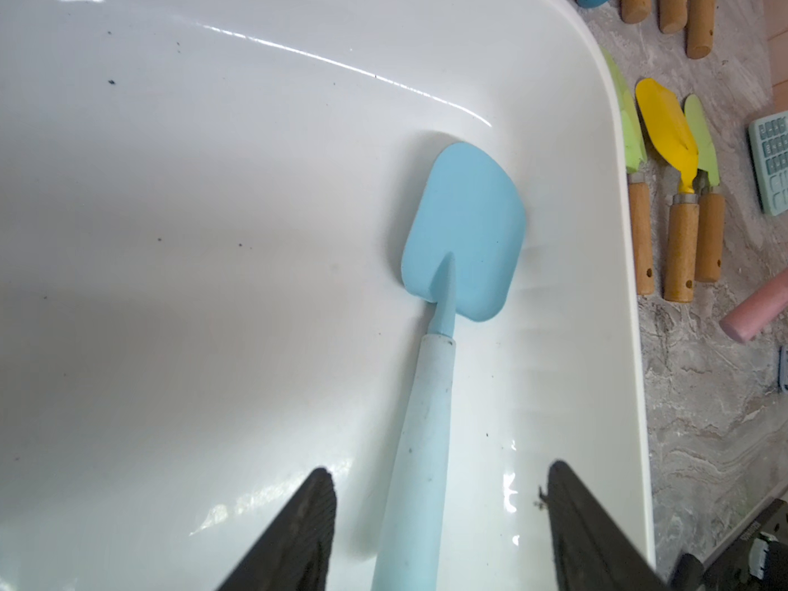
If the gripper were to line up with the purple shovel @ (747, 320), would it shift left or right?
right

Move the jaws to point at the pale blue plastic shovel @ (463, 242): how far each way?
0.5 in to the right, 0.4 in up

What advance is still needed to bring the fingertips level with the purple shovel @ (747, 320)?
approx. 8.4 in

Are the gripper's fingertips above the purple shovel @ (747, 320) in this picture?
no

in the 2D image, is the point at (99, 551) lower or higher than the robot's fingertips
lower

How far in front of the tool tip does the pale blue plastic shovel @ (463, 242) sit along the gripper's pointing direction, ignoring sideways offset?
approx. 4.6 in

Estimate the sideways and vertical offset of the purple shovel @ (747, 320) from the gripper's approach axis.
10.7 in to the right, 3.9 in down

